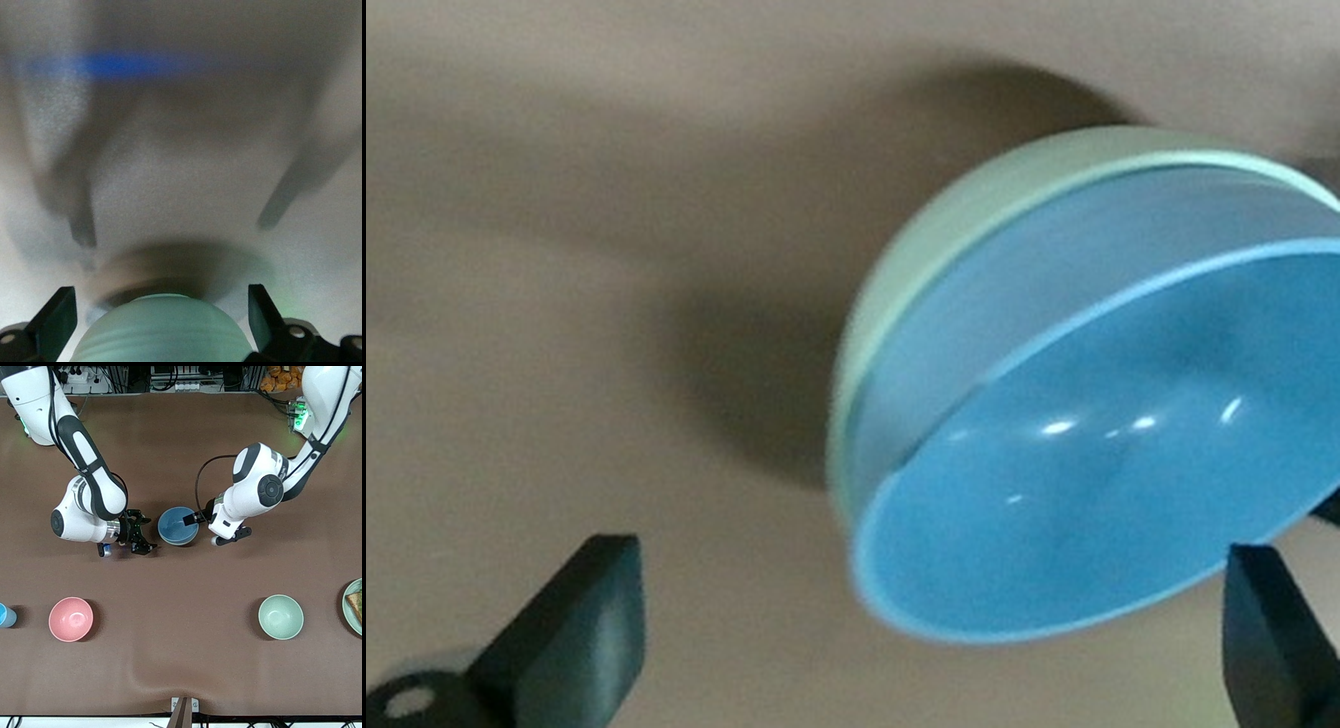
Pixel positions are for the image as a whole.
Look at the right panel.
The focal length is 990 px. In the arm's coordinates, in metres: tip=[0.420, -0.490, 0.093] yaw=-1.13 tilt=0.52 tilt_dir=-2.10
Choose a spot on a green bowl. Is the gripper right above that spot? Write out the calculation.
Green bowl: at (964, 238)
Where the gripper would land: (828, 283)
Offset right in the image ≈ 0.022 m
Offset up in the image ≈ 0.037 m
Image right, in the arm's axes = (cos(yaw), sin(yaw)) = (cos(-1.13), sin(-1.13)) = (0.427, -0.904)
Image up, in the arm's axes = (-sin(yaw), cos(yaw)) = (0.904, 0.427)
Move = offset right * image right + offset up * image up = 0.022 * (0.427, -0.904) + 0.037 * (0.904, 0.427) = (0.043, -0.004) m
New position = tip + move = (0.420, -0.490) + (0.043, -0.004) = (0.463, -0.494) m
Length of the move = sqrt(0.043^2 + (-0.004)^2) = 0.043 m
Lined up (within 0.02 m)? 0.043 >= 0.02, so no
